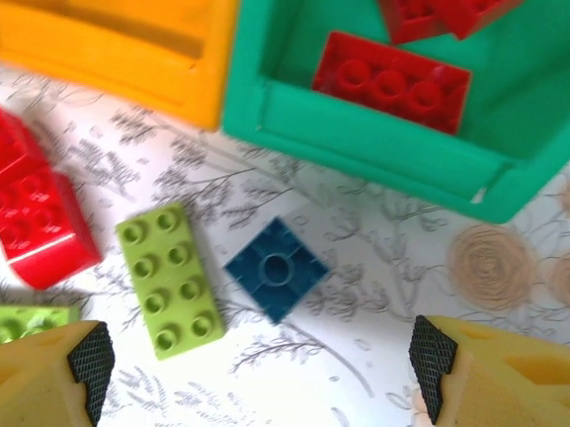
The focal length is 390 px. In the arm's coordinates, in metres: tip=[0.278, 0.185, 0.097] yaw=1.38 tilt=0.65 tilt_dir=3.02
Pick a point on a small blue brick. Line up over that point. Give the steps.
Small blue brick: pixel (277, 270)
Spot straight below the gripper: (268, 310)
Offset right in the image ≈ 0.004 m
Offset up in the image ≈ 0.016 m
Image right, in the arm's axes = (cos(yaw), sin(yaw)) = (cos(1.38), sin(1.38)) = (0.190, 0.982)
Image up, in the arm's axes = (-sin(yaw), cos(yaw)) = (-0.982, 0.190)
Move = offset right × image right + offset up × image up = 0.004 × (0.190, 0.982) + 0.016 × (-0.982, 0.190) = (-0.015, 0.007) m
New position = tip + move = (0.278, 0.185) + (-0.015, 0.007) = (0.263, 0.192) m
Distance to move = √((-0.015)² + 0.007²) = 0.017 m
Lined up before moving (within 0.02 m)? 0.017 < 0.02, so yes
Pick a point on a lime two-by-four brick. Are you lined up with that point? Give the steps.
Lime two-by-four brick: pixel (170, 279)
Spot straight below the gripper: (268, 310)
Offset right in the image ≈ -0.043 m
Offset up in the image ≈ 0.013 m
Image right, in the arm's axes = (cos(yaw), sin(yaw)) = (cos(1.38), sin(1.38)) = (0.190, 0.982)
Image up, in the arm's axes = (-sin(yaw), cos(yaw)) = (-0.982, 0.190)
Move = offset right × image right + offset up × image up = -0.043 × (0.190, 0.982) + 0.013 × (-0.982, 0.190) = (-0.021, -0.040) m
New position = tip + move = (0.278, 0.185) + (-0.021, -0.040) = (0.257, 0.145) m
Distance to move = √((-0.021)² + (-0.040)²) = 0.045 m
Lined up (within 0.02 m)? 0.045 ≥ 0.02, so no
